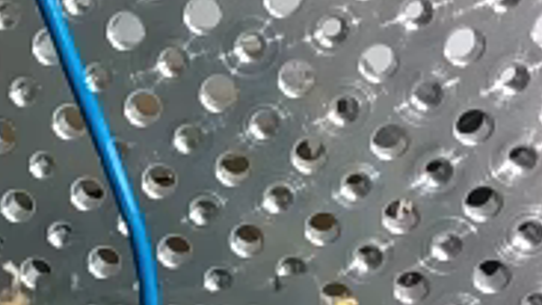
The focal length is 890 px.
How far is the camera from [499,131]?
9.08 inches

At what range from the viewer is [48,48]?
0.746ft

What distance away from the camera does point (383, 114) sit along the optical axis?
22.9cm

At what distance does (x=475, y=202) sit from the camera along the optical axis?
0.777 ft

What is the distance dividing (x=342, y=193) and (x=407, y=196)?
1.6 cm

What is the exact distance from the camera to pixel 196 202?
23.7 cm

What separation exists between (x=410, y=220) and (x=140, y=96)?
77mm

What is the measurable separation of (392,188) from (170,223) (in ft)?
0.192

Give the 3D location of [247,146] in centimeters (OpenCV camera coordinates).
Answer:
(-0.6, -0.2, 23.2)

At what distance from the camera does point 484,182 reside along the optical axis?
0.234 metres

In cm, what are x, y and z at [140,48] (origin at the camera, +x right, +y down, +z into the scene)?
(-3.3, -2.6, 22.6)

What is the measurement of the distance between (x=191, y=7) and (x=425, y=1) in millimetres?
56

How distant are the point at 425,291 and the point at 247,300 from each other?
0.130 meters

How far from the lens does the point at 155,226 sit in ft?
0.778

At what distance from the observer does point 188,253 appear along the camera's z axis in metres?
0.241

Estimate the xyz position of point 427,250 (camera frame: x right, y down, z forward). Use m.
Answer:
(0.041, 0.026, 0.238)

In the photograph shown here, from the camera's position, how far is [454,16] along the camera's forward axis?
0.224 metres

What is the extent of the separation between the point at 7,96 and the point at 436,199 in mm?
114
